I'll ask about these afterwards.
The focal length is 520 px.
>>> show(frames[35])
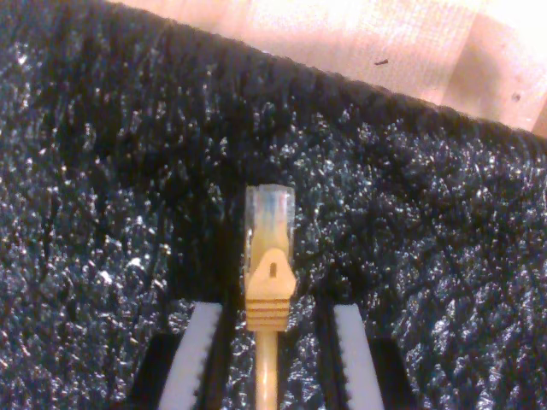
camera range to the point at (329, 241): 5.5 inches.
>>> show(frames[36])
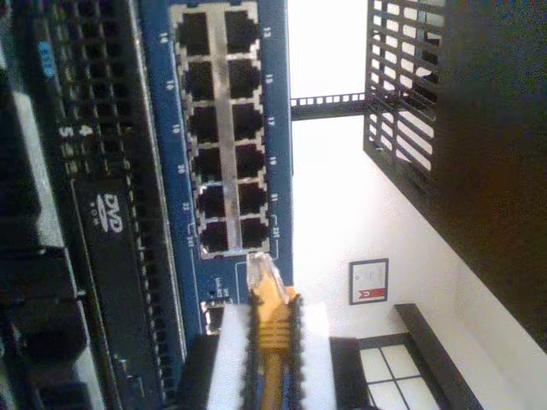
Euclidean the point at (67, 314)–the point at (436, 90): 13.0 inches.
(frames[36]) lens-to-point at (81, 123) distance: 6.0 inches.
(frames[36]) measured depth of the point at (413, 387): 144.5 inches.
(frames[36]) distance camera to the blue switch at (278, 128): 6.9 inches.
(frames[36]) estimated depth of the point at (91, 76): 5.8 inches.
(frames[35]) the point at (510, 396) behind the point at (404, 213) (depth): 1.2 inches.
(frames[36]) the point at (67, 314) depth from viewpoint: 7.1 inches.
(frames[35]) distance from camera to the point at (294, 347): 6.0 inches.
